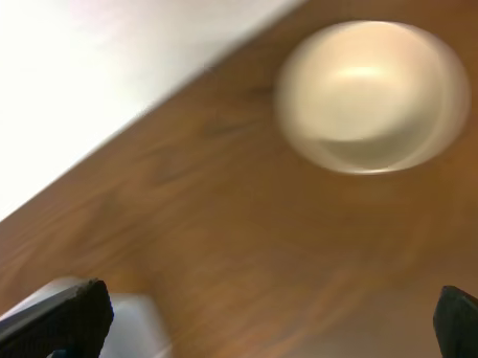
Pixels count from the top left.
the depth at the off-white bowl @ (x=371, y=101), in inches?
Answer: 15.5 inches
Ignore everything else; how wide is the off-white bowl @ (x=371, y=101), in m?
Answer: 0.218 meters
